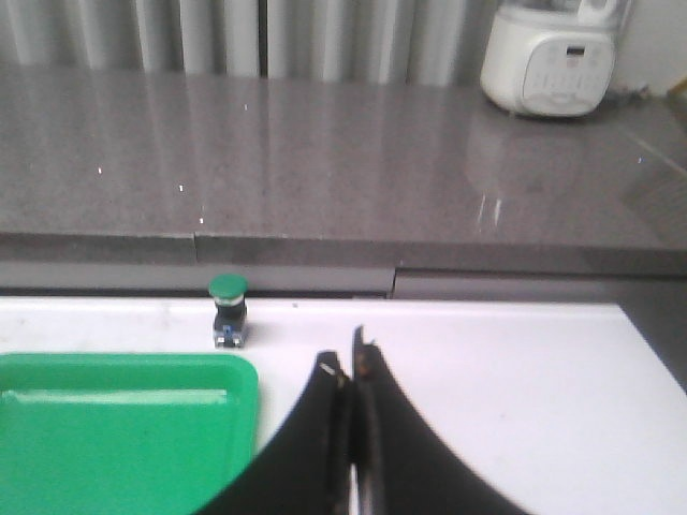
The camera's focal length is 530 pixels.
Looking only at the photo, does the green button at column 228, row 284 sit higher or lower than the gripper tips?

The green button at column 228, row 284 is higher in the photo.

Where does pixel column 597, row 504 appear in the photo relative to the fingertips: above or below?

In the photo, pixel column 597, row 504 is below the fingertips.

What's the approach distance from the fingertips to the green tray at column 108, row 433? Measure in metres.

Only counting the approach direction, the green tray at column 108, row 433 is forward of the fingertip plane by 0.275 m.

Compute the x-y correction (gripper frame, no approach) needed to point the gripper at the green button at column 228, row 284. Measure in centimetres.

To line the gripper up with the green button at column 228, row 284 in its own frame, it should move 11.8 cm to the left and 15.2 cm down.

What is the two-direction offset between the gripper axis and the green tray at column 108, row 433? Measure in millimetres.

In the gripper's own frame, pointing the fingers straight at the green tray at column 108, row 433 calls for a shift of 205 mm to the left and 244 mm down.

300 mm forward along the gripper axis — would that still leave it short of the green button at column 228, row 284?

yes

